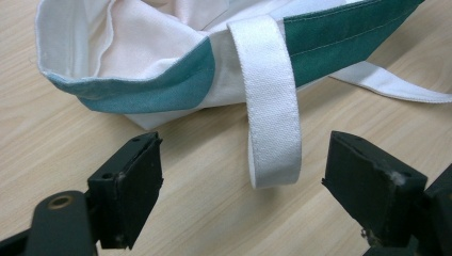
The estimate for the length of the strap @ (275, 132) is 3 inches.
